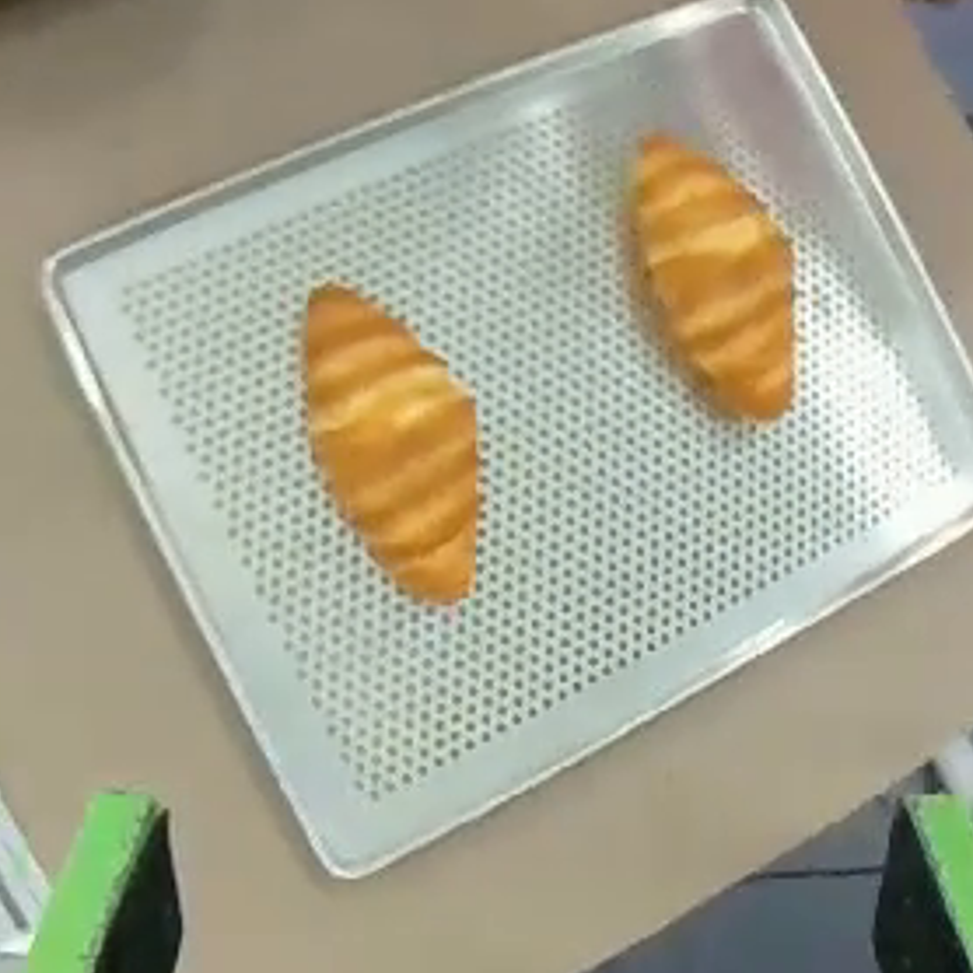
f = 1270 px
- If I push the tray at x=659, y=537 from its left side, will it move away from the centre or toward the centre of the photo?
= away from the centre
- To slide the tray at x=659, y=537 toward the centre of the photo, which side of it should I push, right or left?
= right
